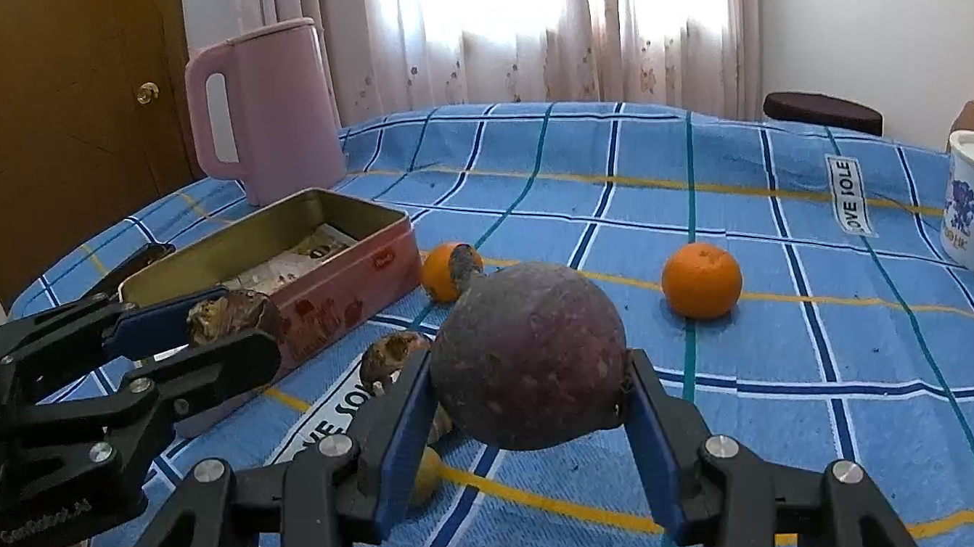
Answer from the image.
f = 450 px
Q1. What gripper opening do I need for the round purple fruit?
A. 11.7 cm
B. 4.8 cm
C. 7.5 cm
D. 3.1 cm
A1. B

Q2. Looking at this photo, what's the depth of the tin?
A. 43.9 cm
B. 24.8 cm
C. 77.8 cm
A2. B

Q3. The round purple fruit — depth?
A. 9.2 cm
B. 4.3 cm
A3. A

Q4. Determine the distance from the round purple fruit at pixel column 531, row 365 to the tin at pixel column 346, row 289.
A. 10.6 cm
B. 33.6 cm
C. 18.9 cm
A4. C

